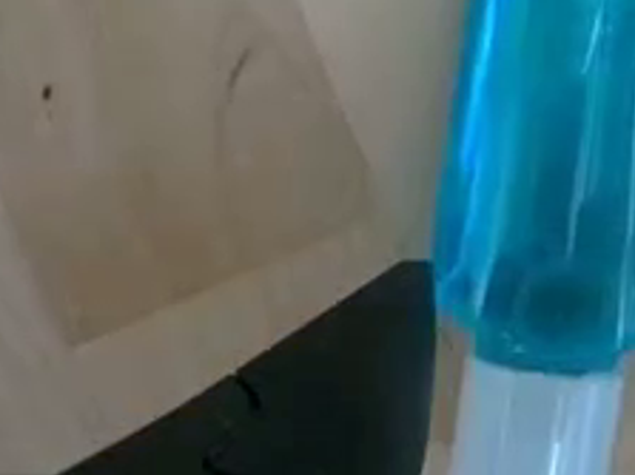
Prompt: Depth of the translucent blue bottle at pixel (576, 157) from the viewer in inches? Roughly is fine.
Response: Roughly 4 in.

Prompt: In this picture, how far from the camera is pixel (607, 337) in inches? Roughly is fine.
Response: Roughly 5 in.

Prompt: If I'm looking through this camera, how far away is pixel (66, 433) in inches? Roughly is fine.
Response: Roughly 5 in.

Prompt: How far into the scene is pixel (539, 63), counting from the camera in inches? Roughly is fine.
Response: Roughly 5 in.

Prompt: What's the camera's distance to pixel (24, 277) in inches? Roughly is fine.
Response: Roughly 5 in.

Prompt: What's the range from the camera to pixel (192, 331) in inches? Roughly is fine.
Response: Roughly 5 in.

